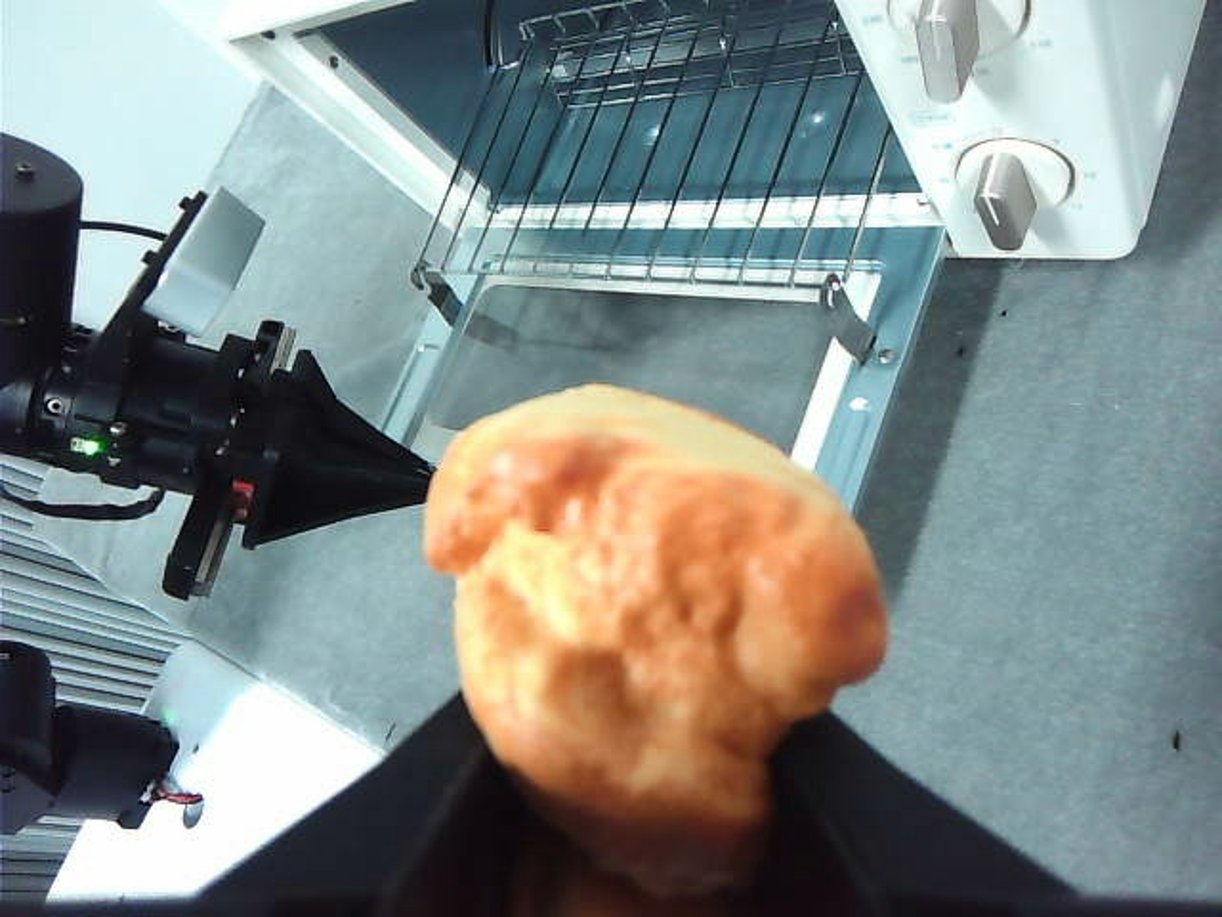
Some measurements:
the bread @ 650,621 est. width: 1.7 inches
